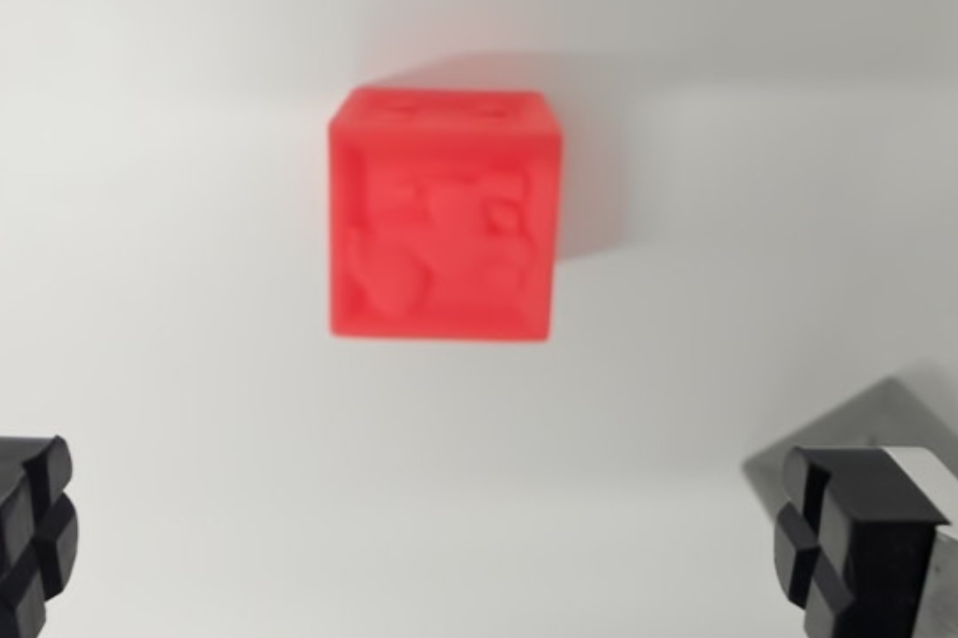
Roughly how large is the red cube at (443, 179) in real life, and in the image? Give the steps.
Real size ≈ 6.6 cm
Opposite edges: (440, 338), (446, 93)
Apparent size = √((446 - 440)² + (338 - 93)²) = 245 px
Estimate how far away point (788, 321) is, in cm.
27.1
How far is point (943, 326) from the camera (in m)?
0.271
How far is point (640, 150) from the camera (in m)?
0.256
